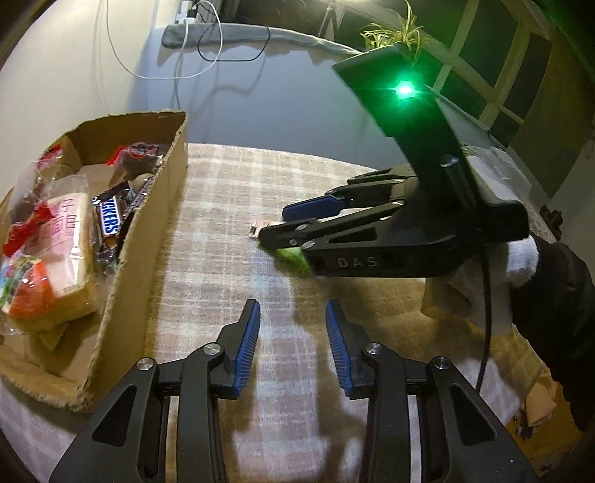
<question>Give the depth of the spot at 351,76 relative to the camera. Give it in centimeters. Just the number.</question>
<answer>7.0</answer>
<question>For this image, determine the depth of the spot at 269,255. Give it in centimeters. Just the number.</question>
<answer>18.4</answer>
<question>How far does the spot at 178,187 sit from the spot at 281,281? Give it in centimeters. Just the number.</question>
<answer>13.3</answer>
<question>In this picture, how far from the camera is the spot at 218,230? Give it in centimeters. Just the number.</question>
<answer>18.6</answer>
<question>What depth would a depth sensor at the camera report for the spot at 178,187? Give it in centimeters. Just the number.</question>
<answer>19.5</answer>
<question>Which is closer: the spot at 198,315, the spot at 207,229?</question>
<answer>spot at 198,315</answer>
